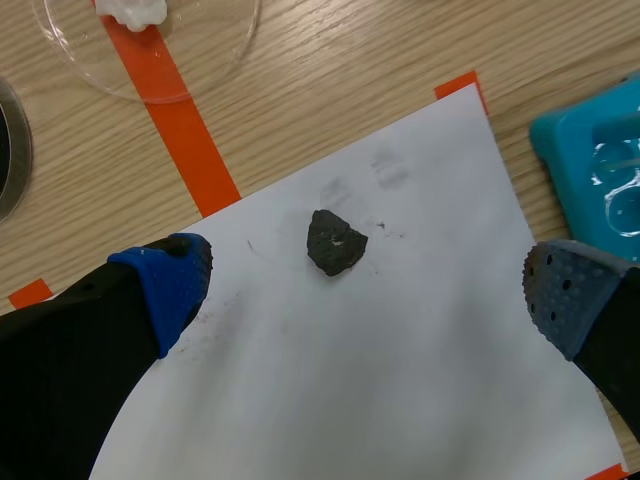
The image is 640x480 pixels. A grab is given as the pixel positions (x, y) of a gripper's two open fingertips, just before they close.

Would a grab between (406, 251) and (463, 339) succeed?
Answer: No

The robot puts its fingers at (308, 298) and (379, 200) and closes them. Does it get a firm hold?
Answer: Yes

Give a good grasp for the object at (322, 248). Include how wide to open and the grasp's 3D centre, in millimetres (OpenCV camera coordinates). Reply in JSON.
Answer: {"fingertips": [[299, 280], [364, 202]], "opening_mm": 45, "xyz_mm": [3, -2, 174]}

